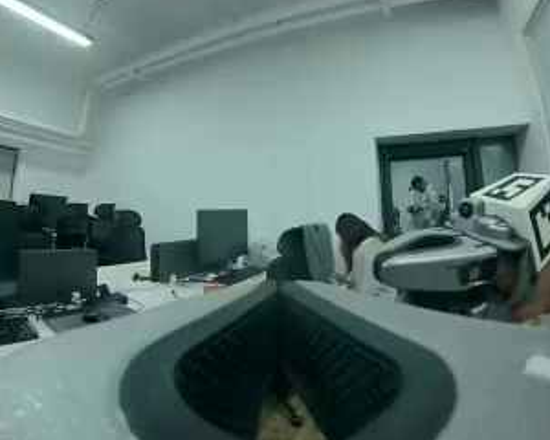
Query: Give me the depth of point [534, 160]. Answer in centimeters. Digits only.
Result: 157.1
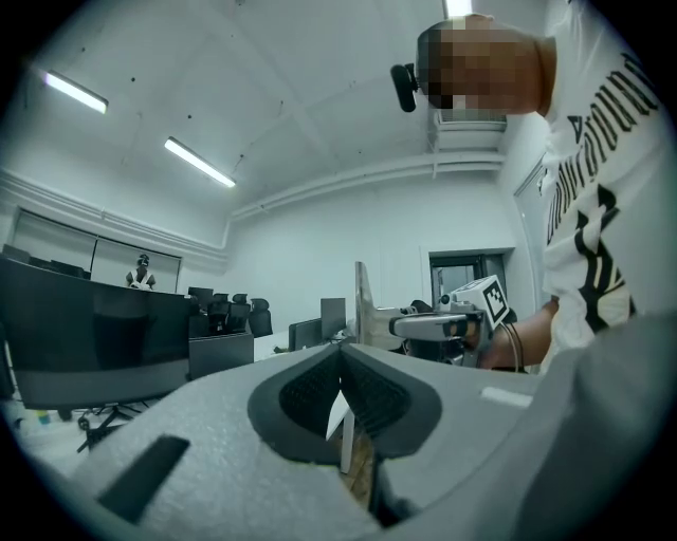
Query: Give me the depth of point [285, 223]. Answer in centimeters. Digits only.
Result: 295.6
